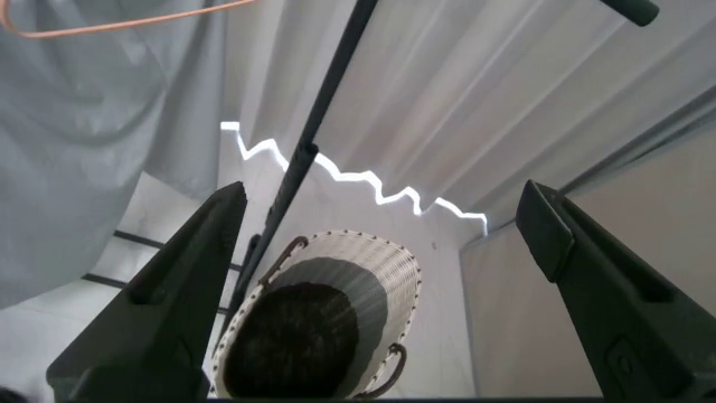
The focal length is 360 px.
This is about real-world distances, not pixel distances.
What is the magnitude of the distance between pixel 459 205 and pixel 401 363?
1032mm

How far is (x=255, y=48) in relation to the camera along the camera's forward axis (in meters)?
1.10

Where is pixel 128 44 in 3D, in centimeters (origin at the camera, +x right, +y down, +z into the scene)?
(-30.2, -21.0, 48.2)

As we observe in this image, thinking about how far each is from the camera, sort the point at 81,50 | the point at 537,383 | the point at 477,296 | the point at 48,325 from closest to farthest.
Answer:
1. the point at 81,50
2. the point at 48,325
3. the point at 537,383
4. the point at 477,296

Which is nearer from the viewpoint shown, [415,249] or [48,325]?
[48,325]

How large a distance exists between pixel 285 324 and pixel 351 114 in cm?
72.6

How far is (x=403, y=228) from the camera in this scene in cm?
150.4

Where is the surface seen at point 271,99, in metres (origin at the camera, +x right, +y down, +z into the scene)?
(-0.283, -0.350, 1.251)

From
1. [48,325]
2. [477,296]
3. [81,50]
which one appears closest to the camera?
[81,50]

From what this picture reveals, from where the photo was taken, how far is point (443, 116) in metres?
1.19

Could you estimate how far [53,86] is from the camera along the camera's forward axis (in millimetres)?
458

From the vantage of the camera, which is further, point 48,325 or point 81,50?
point 48,325

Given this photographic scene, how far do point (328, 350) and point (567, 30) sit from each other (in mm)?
1115

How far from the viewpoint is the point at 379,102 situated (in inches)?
47.10

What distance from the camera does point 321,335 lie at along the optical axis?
1.14 meters

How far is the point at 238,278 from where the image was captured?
3.703ft

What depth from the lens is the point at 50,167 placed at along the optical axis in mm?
532

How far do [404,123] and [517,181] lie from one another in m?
0.53

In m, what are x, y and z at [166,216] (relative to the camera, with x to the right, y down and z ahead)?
(-0.595, 0.052, 1.147)

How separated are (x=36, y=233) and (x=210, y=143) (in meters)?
0.33

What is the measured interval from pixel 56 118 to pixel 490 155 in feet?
3.97

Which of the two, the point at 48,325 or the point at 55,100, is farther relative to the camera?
the point at 48,325

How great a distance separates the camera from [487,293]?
1.39 m
